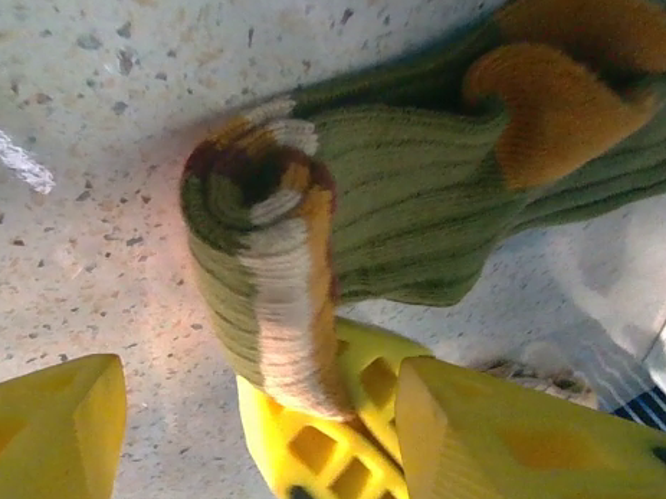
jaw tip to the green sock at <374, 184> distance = 2.5 inches.
